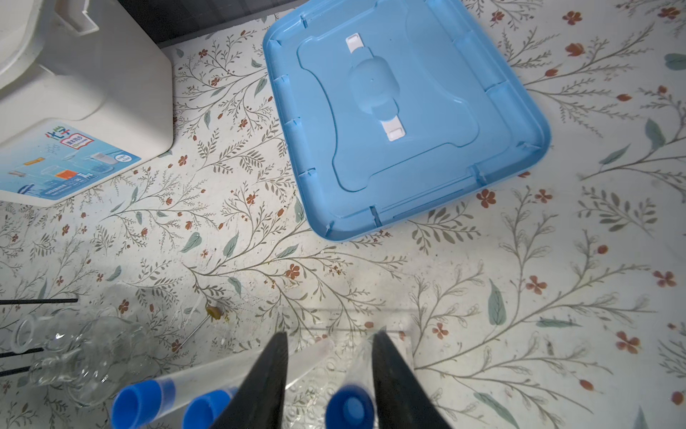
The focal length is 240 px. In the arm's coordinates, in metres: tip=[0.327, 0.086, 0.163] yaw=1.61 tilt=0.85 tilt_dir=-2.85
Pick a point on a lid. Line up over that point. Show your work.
Lid: pixel (413, 119)
Where the gripper would land: (370, 319)
Gap right in the image ~ 0.061 m
Gap up in the image ~ 0.194 m
Image right, in the arm's axes = (cos(yaw), sin(yaw)) = (cos(1.61), sin(1.61)) = (-0.039, 0.999)
Image up, in the arm's axes = (-sin(yaw), cos(yaw)) = (-0.999, -0.039)
Move = gap right * image right + gap up * image up = 0.061 * (-0.039, 0.999) + 0.194 * (-0.999, -0.039) = (-0.196, 0.053) m
New position = tip + move = (0.327, 0.086) + (-0.196, 0.053) = (0.131, 0.139) m
Length of the move = sqrt((-0.196)**2 + 0.053**2) = 0.203 m
Lined up to begin with (within 0.02 m)? 0.203 >= 0.02, so no
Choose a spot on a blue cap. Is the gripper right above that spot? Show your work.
Blue cap: pixel (351, 407)
Where the gripper would land: (370, 319)
Gap right in the image ~ 0.011 m (measured parallel to the ground, though from here the point appears left of the landing spot)
Gap up in the image ~ -0.013 m
Image right, in the arm's axes = (cos(yaw), sin(yaw)) = (cos(1.61), sin(1.61)) = (-0.039, 0.999)
Image up, in the arm's axes = (-sin(yaw), cos(yaw)) = (-0.999, -0.039)
Move = gap right * image right + gap up * image up = 0.011 * (-0.039, 0.999) + (-0.013) * (-0.999, -0.039) = (0.013, 0.011) m
New position = tip + move = (0.327, 0.086) + (0.013, 0.011) = (0.340, 0.097) m
Length of the move = sqrt(0.013**2 + 0.011**2) = 0.017 m
Lined up (within 0.02 m)? 0.017 < 0.02, so yes
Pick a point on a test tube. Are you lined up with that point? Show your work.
Test tube: pixel (203, 410)
Where the gripper would land: (370, 319)
Gap right in the image ~ -0.045 m
Gap up in the image ~ -0.020 m
Image right, in the arm's axes = (cos(yaw), sin(yaw)) = (cos(1.61), sin(1.61)) = (-0.039, 0.999)
Image up, in the arm's axes = (-sin(yaw), cos(yaw)) = (-0.999, -0.039)
Move = gap right * image right + gap up * image up = -0.045 * (-0.039, 0.999) + (-0.020) * (-0.999, -0.039) = (0.022, -0.044) m
New position = tip + move = (0.327, 0.086) + (0.022, -0.044) = (0.349, 0.042) m
Length of the move = sqrt(0.022**2 + (-0.044)**2) = 0.049 m
Lined up (within 0.02 m)? 0.049 >= 0.02, so no
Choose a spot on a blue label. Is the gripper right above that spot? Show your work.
Blue label: pixel (55, 159)
Where the gripper would land: (370, 319)
Gap right in the image ~ -0.394 m
Gap up in the image ~ 0.183 m
Image right, in the arm's axes = (cos(yaw), sin(yaw)) = (cos(1.61), sin(1.61)) = (-0.039, 0.999)
Image up, in the arm's axes = (-sin(yaw), cos(yaw)) = (-0.999, -0.039)
Move = gap right * image right + gap up * image up = -0.394 * (-0.039, 0.999) + 0.183 * (-0.999, -0.039) = (-0.167, -0.401) m
New position = tip + move = (0.327, 0.086) + (-0.167, -0.401) = (0.160, -0.315) m
Length of the move = sqrt((-0.167)**2 + (-0.401)**2) = 0.434 m
Lined up (within 0.02 m)? 0.434 >= 0.02, so no
